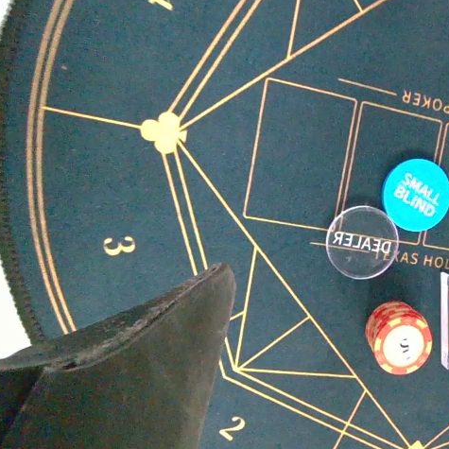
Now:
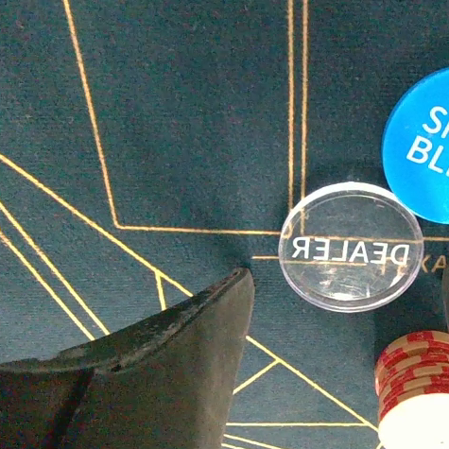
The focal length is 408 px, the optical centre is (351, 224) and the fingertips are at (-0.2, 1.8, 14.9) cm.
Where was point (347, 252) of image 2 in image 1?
[360, 243]
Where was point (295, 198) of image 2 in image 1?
[338, 211]
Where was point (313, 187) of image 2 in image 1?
[347, 207]
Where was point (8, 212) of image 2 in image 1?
[189, 200]
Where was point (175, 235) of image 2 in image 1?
[272, 225]
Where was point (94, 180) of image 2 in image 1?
[242, 189]
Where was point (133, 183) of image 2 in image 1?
[261, 193]
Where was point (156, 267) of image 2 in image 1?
[256, 243]
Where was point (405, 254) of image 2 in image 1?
[388, 247]
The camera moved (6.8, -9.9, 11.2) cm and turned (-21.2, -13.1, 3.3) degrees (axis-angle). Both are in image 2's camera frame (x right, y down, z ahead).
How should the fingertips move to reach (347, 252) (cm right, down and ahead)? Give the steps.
In image 1: (360, 243)
Lens distortion: small
Without the rotation = (360, 243) rotated by (21.2, 13.1, -3.3) degrees = (456, 81)
Parallax in y = 81 - 252 = -171 px
Pixels from centre = 81 - 224 = -143 px
Depth = (focal length * move down - pixels from centre * move ahead) / parallax = (408 * (-9.9) - (-143) * 11.2) / (-171) = (-4039.2 - (-1601.6)) / (-171) = -2437.6 / (-171) = 14.3 cm
Right of the camera = (x - centre x) * depth / focal length = (347 - 351) * 14.3 / 408 = -0.1 cm
Down from the camera = (y - centre y) * depth / focal length = (252 - 224) * 14.3 / 408 = 1.0 cm
From the fingertips = (right, down, depth) - fingertips = (-0.1, 1.0, 14.3) - (-0.2, 1.8, 14.9) = (0.1, -0.8, -0.6) cm
Is that point where the fingertips would close? yes
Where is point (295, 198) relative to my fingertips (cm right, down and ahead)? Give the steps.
In image 1: (338, 211)
Lens distortion: small
Without the rotation = (338, 211) rotated by (21.2, 13.1, -3.3) degrees = (431, 46)
Parallax in y = 46 - 198 = -152 px
Pixels from centre = 46 - 224 = -178 px
Depth = (focal length * move down - pixels from centre * move ahead) / parallax = (408 * (-9.9) - (-178) * 11.2) / (-152) = (-4039.2 - (-1993.6)) / (-152) = -2045.6 / (-152) = 13.5 cm
Right of the camera = (x - centre x) * depth / focal length = (295 - 351) * 13.5 / 408 = -1.9 cm
Down from the camera = (y - centre y) * depth / focal length = (198 - 224) * 13.5 / 408 = -0.9 cm
From the fingertips = (right, down, depth) - fingertips = (-1.9, -0.9, 13.5) - (-0.2, 1.8, 14.9) = (-1.7, -2.7, -1.4) cm
Is that point where the fingertips would close? no
